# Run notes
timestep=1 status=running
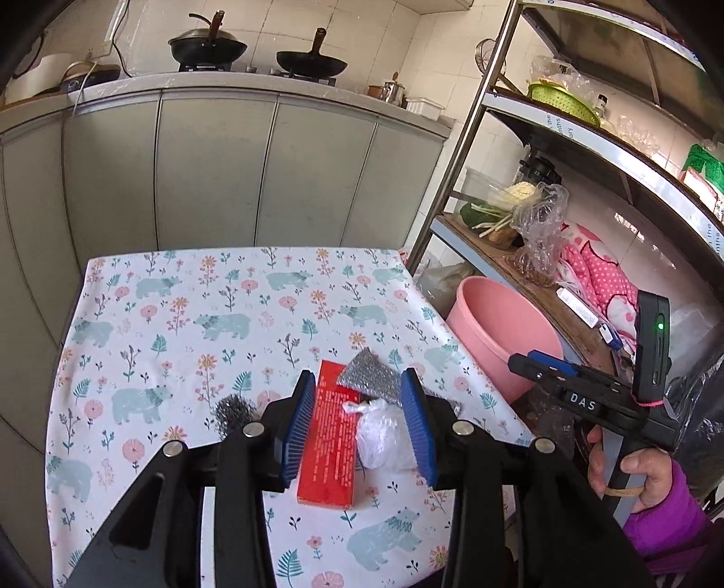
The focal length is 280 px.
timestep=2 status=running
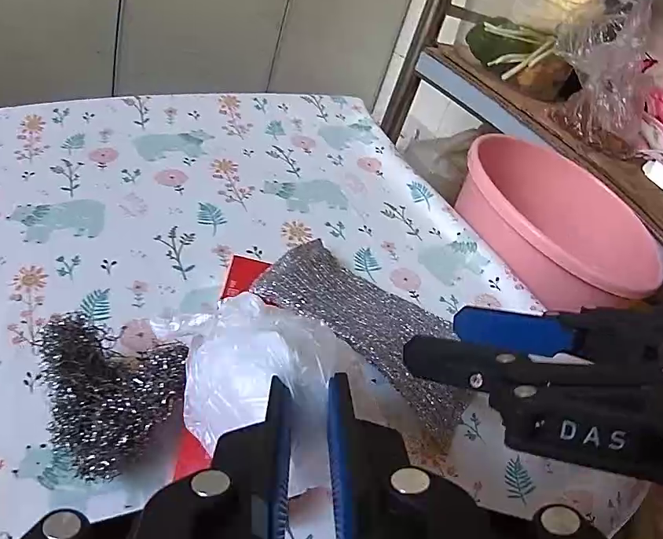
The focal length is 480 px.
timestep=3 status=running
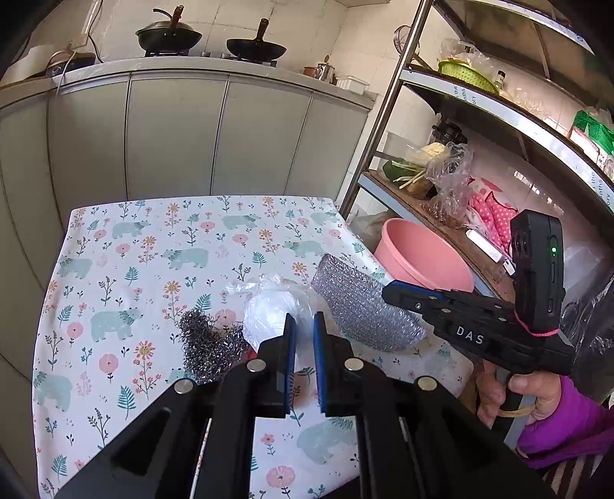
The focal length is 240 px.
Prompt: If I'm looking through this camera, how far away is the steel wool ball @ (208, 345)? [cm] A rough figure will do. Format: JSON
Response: {"estimate_cm": 18}

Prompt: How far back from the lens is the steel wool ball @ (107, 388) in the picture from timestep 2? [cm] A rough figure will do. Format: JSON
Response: {"estimate_cm": 17}

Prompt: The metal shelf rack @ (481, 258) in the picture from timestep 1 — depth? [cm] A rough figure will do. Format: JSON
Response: {"estimate_cm": 62}

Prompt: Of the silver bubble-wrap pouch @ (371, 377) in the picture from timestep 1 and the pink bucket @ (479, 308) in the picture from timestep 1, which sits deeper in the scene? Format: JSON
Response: {"estimate": "pink bucket"}

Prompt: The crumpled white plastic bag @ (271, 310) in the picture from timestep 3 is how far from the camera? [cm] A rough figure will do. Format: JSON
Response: {"estimate_cm": 13}

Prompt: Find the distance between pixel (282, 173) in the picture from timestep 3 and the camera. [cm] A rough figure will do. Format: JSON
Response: {"estimate_cm": 114}

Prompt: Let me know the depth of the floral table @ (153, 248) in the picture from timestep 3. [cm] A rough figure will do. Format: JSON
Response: {"estimate_cm": 28}

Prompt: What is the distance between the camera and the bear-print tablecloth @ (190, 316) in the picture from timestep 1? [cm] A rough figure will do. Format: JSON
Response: {"estimate_cm": 28}

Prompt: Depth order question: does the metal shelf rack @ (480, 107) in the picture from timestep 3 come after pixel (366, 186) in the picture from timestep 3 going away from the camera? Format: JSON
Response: {"estimate": false}

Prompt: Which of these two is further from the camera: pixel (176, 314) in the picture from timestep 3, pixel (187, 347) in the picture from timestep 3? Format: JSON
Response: {"estimate": "pixel (176, 314) in the picture from timestep 3"}

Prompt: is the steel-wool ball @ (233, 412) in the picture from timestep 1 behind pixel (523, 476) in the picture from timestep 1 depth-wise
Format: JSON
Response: {"estimate": true}

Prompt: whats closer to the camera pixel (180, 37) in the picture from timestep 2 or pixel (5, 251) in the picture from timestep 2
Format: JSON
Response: {"estimate": "pixel (5, 251) in the picture from timestep 2"}

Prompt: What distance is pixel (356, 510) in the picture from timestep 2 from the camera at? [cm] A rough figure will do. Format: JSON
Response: {"estimate_cm": 7}

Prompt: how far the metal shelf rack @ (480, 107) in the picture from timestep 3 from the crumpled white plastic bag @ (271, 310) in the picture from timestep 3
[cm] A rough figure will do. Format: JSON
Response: {"estimate_cm": 64}

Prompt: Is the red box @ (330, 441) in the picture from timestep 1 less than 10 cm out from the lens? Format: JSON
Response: {"estimate": false}

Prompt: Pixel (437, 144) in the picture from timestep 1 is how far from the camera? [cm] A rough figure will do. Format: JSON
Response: {"estimate_cm": 110}

